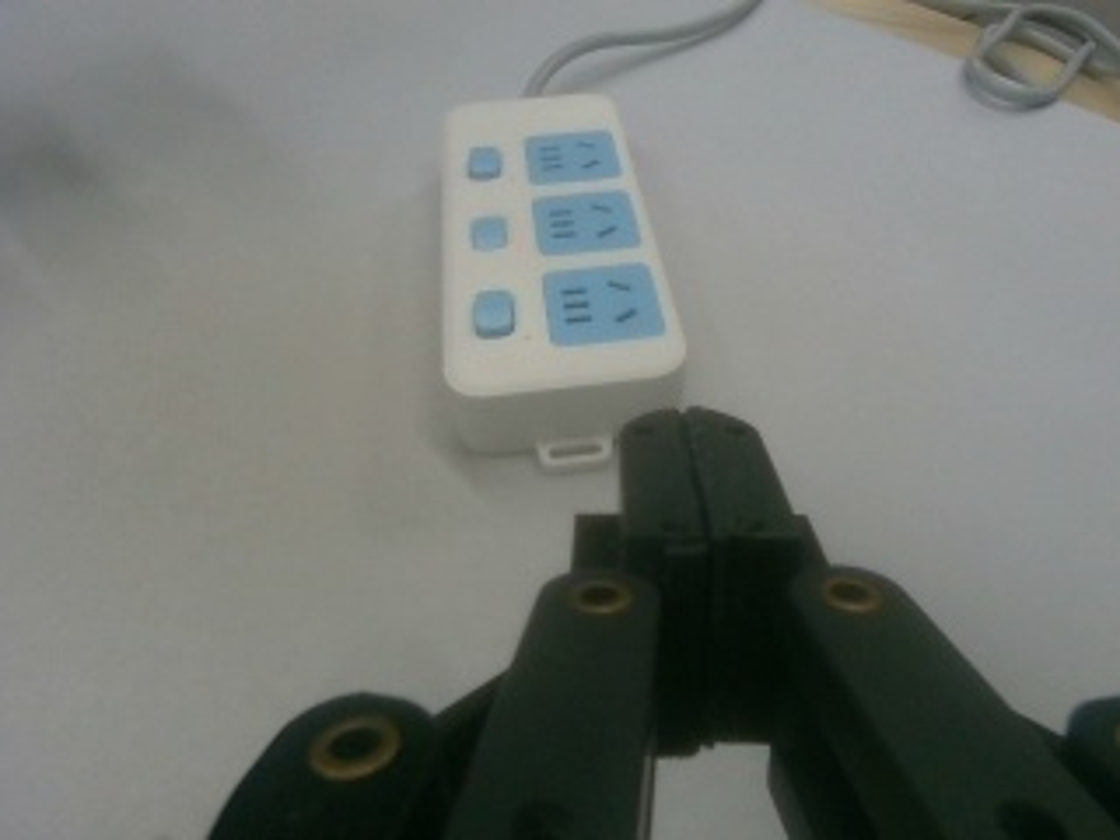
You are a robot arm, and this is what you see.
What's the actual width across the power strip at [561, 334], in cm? 7.0 cm.
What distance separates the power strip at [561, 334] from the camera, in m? 0.225 m.
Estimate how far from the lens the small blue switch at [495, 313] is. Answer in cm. 22.8 cm.
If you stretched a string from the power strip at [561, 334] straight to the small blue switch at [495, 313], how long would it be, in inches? 0.9 in.
